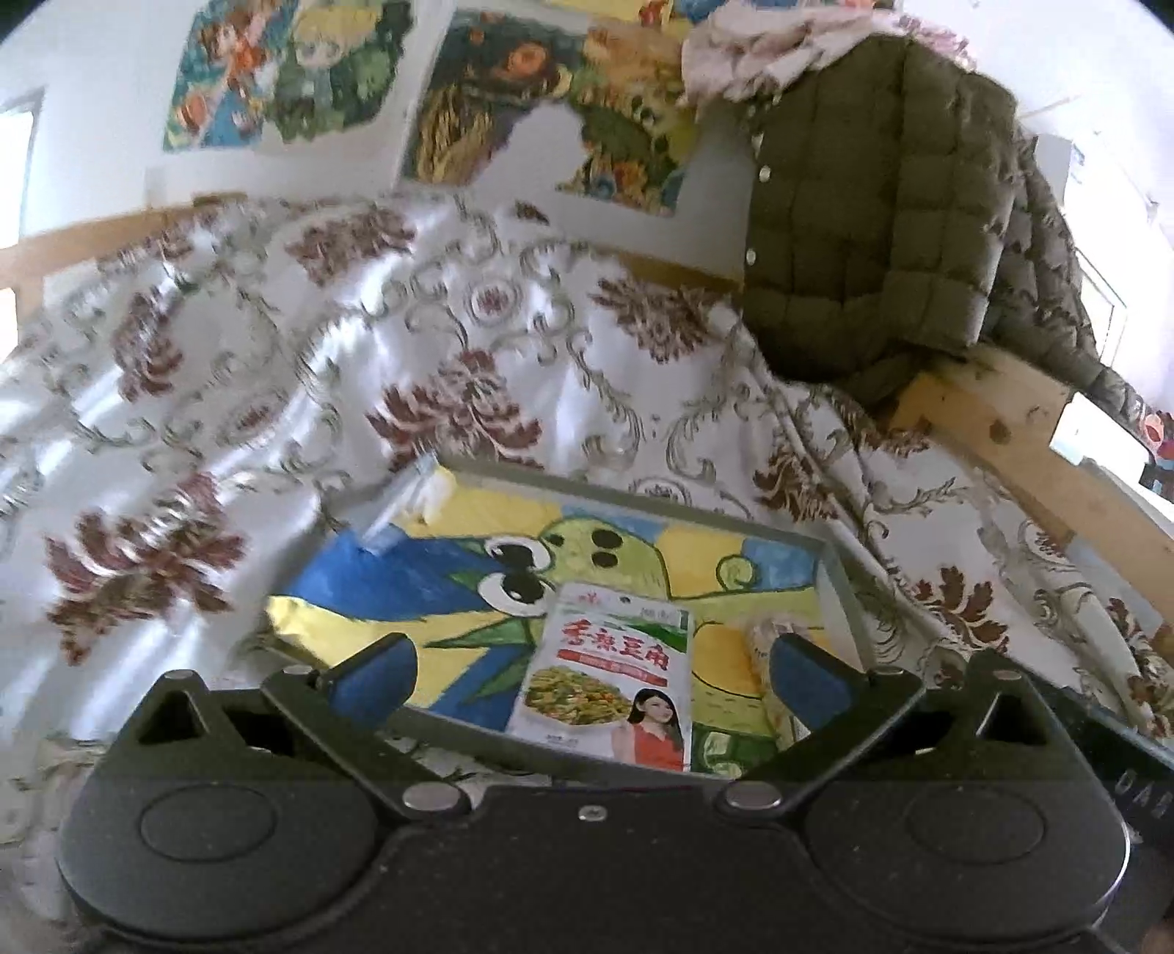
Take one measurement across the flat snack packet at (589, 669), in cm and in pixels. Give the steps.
True span ≈ 9.5 cm
Edges: (534, 657), (691, 693)
Span in pixels = √((691 - 534)² + (693 - 657)²) = 161 px
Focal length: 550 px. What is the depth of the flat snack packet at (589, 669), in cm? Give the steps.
Depth = focal length · true span / span in pixels = 550 · 9.5 / 161 = 32.5 cm
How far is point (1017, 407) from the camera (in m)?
0.474
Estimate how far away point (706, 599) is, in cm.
39.3
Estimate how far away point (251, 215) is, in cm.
65.5
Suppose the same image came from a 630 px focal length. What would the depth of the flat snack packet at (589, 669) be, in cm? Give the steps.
Depth = focal length · true span / span in pixels = 630 · 9.5 / 161 = 37.2 cm
